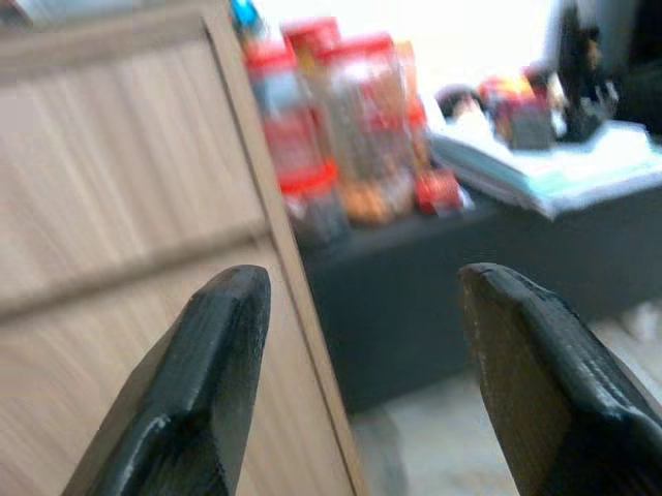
range to the point at (281,226)	28.5cm
range to the point at (382,193)	57.9cm
range to the point at (582,197)	53.6cm
range to the point at (493,182)	57.1cm
